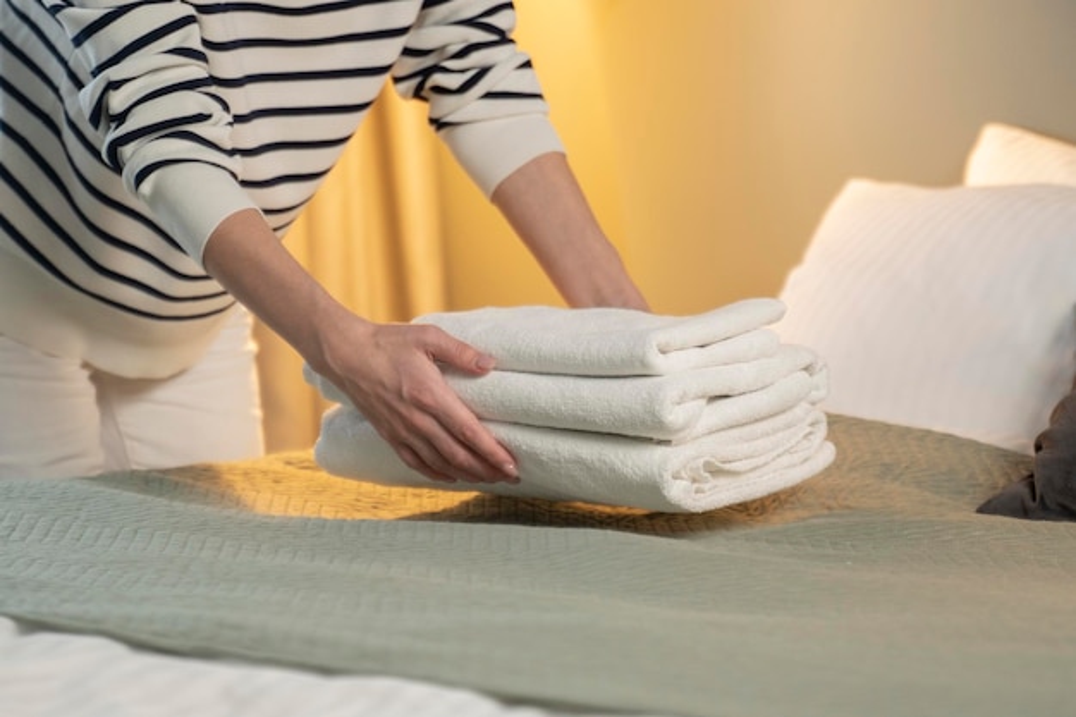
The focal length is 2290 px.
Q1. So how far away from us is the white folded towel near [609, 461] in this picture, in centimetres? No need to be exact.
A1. 160 centimetres

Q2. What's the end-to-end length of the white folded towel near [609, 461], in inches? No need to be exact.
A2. 15 inches

